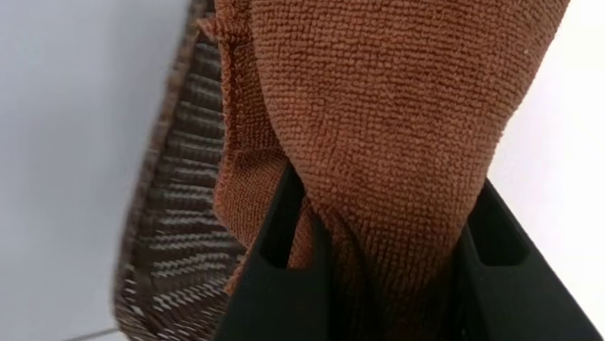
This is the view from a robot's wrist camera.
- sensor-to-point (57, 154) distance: 40 cm
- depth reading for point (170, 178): 34 cm
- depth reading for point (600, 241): 26 cm
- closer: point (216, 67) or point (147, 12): Point (216, 67)
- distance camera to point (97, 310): 44 cm
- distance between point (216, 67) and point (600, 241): 27 cm
